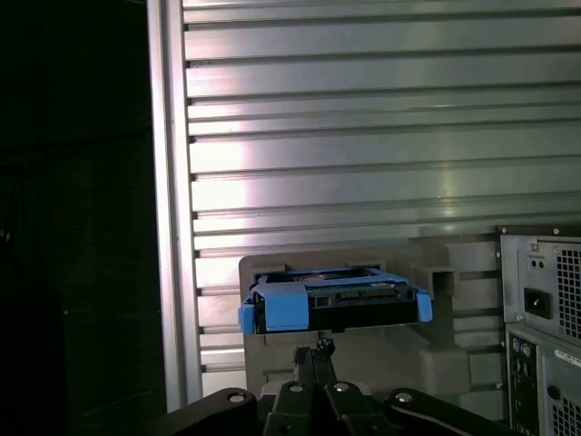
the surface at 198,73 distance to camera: 14.8 inches
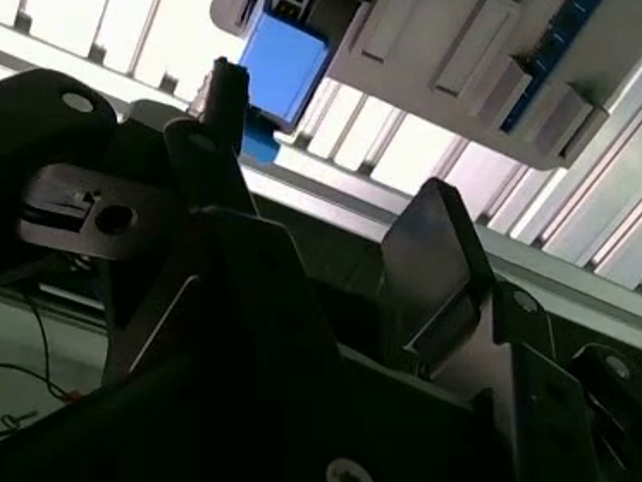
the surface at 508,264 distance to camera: 16.9 inches
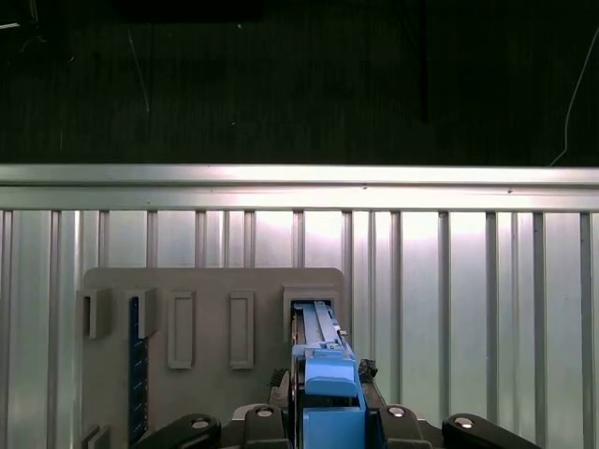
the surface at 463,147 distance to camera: 44.3 inches
